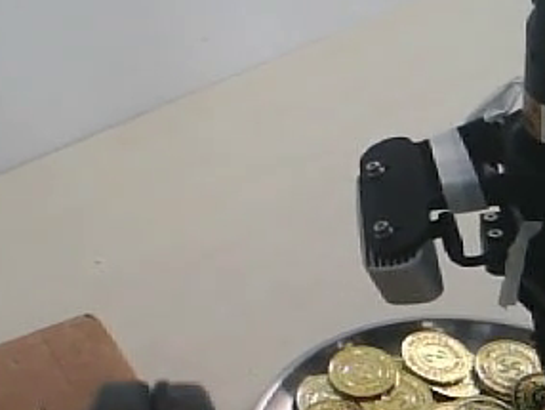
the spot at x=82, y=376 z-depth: 36.0 centimeters
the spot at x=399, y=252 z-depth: 39.4 centimeters
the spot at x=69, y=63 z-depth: 71.9 centimeters
